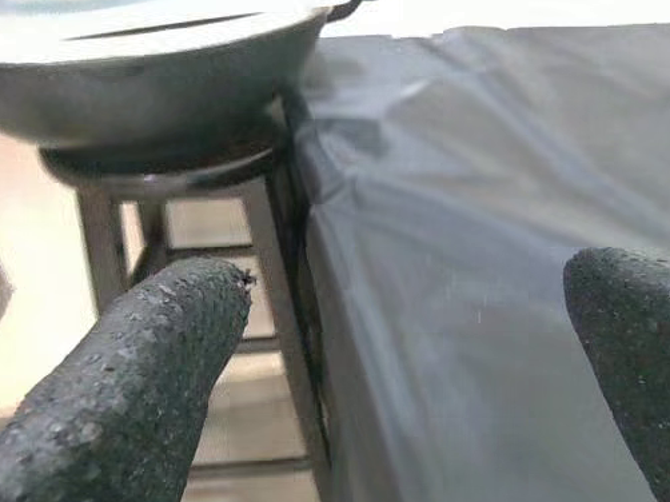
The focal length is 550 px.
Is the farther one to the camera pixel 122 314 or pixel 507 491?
pixel 507 491

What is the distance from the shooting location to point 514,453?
18.6 centimetres

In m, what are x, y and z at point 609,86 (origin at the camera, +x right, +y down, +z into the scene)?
(0.268, -0.161, 0.509)

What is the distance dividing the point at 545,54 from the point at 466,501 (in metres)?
0.56

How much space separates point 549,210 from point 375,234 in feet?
0.35

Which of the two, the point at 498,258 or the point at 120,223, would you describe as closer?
the point at 498,258

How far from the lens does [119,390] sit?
0.06 m

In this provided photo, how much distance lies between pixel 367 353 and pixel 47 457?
184 mm

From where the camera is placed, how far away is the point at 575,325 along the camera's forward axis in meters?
0.10

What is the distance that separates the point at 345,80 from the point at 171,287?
476 millimetres

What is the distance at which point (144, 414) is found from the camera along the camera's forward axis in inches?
2.61

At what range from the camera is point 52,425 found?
0.06 meters

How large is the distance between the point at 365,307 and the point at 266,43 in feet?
0.75

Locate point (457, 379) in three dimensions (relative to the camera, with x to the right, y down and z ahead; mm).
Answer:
(48, 51, 214)

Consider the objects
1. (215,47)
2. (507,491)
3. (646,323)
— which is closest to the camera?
(646,323)

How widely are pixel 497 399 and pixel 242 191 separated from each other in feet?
1.12

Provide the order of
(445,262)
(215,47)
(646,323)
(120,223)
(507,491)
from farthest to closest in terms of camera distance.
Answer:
(120,223) → (215,47) → (445,262) → (507,491) → (646,323)

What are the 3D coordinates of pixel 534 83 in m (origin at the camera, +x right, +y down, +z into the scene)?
(0.194, -0.163, 0.512)

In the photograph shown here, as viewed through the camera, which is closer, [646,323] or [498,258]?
[646,323]

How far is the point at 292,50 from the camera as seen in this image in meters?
0.41

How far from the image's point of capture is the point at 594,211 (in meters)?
0.31

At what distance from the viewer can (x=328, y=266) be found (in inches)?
11.78

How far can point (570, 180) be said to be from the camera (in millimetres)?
345
